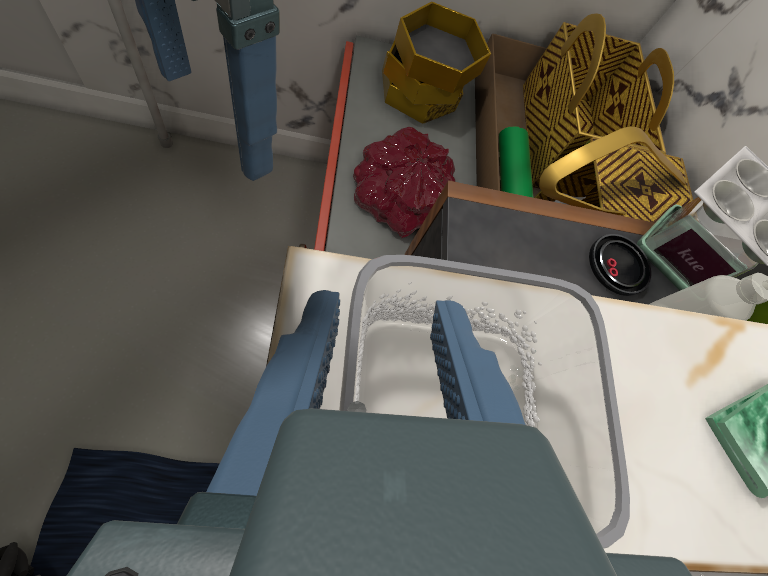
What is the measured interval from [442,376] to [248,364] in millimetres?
945

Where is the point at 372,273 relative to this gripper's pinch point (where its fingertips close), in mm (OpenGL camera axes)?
(-6, 17, -30)

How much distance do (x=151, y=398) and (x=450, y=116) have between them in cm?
87.8

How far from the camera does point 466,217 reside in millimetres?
454

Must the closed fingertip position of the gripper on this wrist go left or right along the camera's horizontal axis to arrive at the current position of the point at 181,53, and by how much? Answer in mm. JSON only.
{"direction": "left", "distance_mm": 128}

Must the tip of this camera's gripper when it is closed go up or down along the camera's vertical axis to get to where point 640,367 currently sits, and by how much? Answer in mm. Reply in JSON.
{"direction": "down", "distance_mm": 44}

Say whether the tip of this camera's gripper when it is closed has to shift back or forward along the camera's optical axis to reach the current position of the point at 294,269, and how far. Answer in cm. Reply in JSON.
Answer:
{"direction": "forward", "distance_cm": 9.2}

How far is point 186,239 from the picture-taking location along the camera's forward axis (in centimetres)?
108.2

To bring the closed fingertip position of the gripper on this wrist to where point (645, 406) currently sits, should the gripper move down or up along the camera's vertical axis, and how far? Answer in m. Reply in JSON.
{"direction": "down", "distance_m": 0.068}

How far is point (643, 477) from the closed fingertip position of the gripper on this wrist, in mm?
212

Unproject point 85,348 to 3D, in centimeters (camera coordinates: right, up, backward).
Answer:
(-66.4, -13.5, -93.9)

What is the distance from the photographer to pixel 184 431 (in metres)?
0.922

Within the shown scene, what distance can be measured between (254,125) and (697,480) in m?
0.339

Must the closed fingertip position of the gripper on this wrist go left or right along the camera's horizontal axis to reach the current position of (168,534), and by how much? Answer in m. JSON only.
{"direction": "left", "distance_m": 0.029}

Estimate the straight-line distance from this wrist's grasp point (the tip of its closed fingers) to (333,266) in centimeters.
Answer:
10.7

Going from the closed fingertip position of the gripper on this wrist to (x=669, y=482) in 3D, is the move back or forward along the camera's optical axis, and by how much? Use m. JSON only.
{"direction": "forward", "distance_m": 0.095}

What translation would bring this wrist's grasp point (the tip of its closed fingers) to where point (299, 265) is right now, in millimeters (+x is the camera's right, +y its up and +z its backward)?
(-53, 25, -94)

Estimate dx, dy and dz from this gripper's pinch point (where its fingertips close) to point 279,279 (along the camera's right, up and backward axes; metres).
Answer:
(-0.272, 0.033, -0.928)

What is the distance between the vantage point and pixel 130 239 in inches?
41.35

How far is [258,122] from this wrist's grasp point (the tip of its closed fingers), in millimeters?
125
